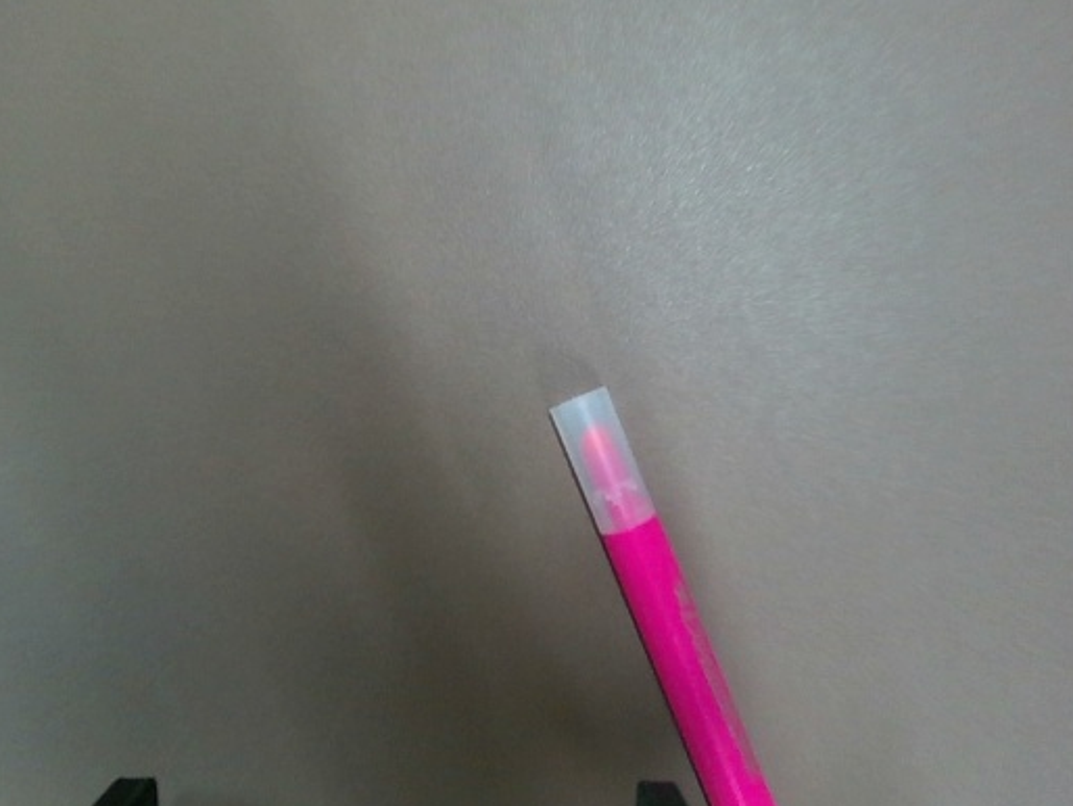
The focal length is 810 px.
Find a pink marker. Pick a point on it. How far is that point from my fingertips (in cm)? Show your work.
Where the fingertips would meet: at (400, 799), depth ≈ 16.4 cm
Pink marker: at (591, 431), depth ≈ 20.7 cm
Ahead = object depth − fingertip depth = 20.7 − 16.4 = 4.3 cm
Right of the fingertips ≈ 4.6 cm
Down from the fingertips ≈ -7.8 cm
Distance = √(ahead² + right² + down²) = √(4.3² + 4.6² + (-7.8)²) = 10.0 cm
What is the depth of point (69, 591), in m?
0.25
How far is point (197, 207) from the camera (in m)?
0.22
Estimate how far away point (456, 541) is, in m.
0.22
